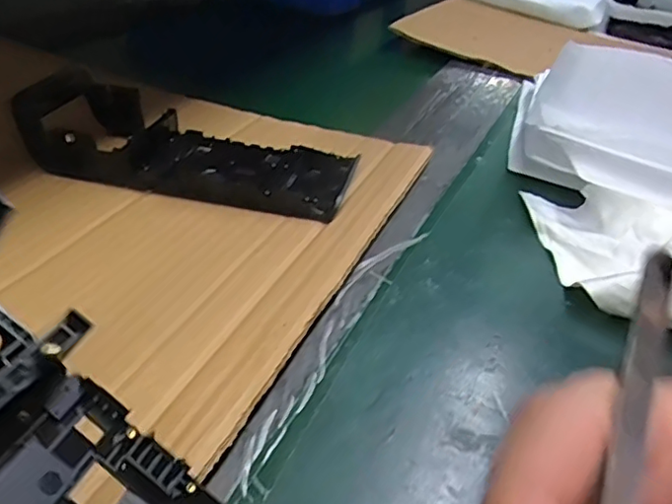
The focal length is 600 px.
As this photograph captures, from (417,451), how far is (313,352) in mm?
66

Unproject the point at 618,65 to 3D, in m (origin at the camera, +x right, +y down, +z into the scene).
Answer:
(0.186, -0.123, 0.394)

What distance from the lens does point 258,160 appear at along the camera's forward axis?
41.1cm

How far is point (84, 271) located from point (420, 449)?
212 millimetres

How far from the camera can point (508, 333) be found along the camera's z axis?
0.31 metres

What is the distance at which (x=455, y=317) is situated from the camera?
1.066ft

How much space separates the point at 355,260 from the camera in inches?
12.93

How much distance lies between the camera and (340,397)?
0.870 feet

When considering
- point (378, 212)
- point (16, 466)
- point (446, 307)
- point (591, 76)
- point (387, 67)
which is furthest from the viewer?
point (387, 67)

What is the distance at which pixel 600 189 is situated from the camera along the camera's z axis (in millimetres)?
409

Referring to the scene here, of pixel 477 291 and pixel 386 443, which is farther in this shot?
pixel 477 291

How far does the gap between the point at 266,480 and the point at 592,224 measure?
0.968 ft

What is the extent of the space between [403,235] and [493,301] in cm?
7.1

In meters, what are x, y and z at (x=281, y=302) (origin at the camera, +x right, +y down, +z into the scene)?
(-0.027, 0.025, 0.295)

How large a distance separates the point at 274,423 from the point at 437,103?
0.38 meters

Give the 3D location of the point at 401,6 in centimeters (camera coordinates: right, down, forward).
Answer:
(11.5, -43.5, 105.2)

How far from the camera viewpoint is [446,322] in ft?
1.05

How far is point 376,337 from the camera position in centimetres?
30.1

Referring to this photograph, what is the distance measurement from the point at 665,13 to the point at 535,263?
28.55 inches

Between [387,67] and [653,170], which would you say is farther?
[387,67]

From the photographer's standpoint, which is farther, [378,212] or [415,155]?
[415,155]

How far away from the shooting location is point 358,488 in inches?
9.22

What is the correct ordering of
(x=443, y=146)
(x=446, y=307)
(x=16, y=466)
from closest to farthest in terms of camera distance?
(x=16, y=466) → (x=446, y=307) → (x=443, y=146)
